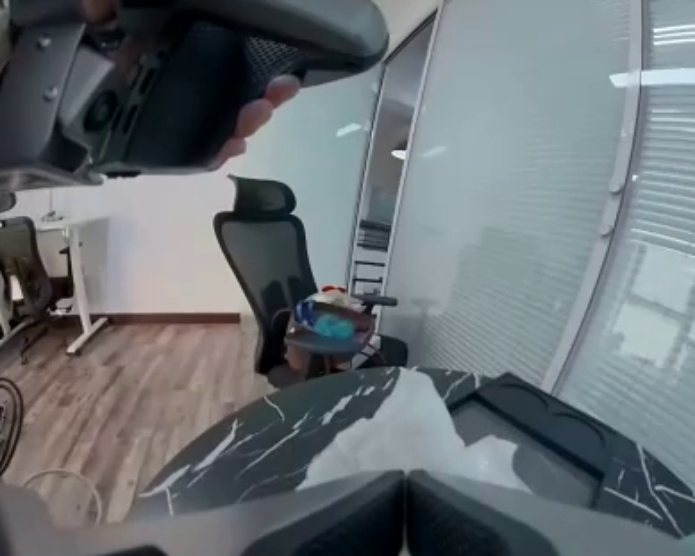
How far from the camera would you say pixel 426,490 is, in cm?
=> roughly 6.8 cm
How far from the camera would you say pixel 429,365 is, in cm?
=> roughly 100.8 cm
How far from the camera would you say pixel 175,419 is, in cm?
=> roughly 110.7 cm
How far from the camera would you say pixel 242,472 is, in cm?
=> roughly 25.4 cm
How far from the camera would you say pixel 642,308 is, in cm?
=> roughly 32.5 cm
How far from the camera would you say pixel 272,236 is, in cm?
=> roughly 115.3 cm
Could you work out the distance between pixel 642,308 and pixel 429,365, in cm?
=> roughly 78.7 cm
